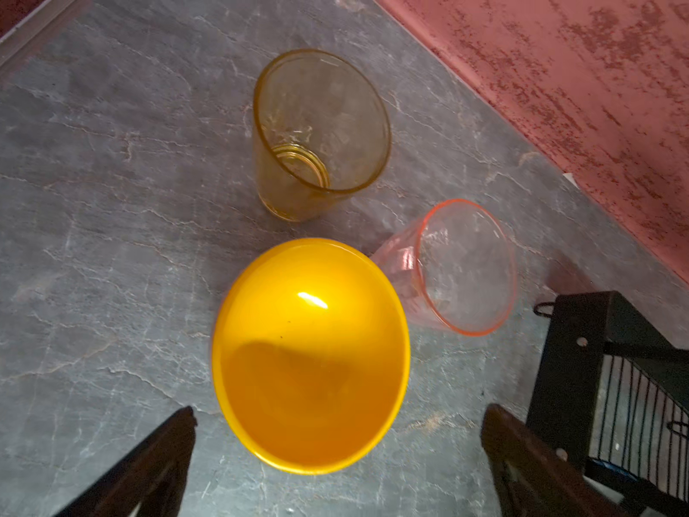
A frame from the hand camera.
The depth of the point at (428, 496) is 0.249 m.
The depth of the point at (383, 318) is 0.183 m.
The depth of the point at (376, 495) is 0.232 m.
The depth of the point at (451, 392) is 0.276 m.
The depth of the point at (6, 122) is 0.179 m.
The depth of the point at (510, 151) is 0.371 m.
